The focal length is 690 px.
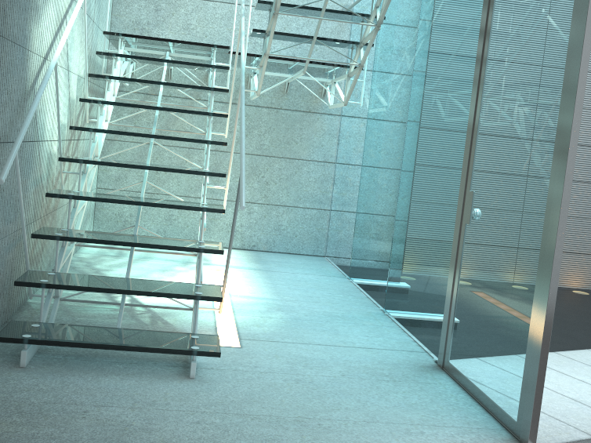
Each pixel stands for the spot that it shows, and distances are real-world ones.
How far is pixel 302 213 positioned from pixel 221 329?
8.68 ft

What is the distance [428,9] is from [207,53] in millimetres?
1771

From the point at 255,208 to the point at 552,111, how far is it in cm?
367

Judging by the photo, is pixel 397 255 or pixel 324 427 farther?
pixel 397 255

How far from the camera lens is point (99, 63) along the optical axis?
16.9 ft

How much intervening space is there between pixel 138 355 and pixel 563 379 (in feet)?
6.21

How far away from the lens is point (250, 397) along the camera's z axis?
2.53m

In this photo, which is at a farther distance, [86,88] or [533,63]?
[86,88]

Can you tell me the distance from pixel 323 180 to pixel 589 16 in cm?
377

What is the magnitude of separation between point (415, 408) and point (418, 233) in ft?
4.00

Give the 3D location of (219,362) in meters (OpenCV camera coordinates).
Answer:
(-0.31, 0.58, 2.88)

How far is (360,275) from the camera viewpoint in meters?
4.74

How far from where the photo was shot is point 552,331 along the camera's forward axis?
442cm

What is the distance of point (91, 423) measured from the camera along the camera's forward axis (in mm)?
2156

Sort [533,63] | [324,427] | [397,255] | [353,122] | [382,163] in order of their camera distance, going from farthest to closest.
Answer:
[353,122]
[382,163]
[397,255]
[533,63]
[324,427]

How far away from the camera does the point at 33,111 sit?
2764 millimetres

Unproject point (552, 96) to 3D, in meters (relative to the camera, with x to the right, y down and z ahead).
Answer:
(0.88, -0.43, 2.40)

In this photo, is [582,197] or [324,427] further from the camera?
[582,197]

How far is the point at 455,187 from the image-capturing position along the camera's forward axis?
320 cm

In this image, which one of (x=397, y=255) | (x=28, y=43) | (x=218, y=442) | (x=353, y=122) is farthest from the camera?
(x=353, y=122)

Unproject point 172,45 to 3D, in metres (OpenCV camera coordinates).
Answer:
(-0.83, -1.20, 4.65)

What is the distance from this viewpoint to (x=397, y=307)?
390cm

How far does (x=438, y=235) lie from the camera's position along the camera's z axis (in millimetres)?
3366
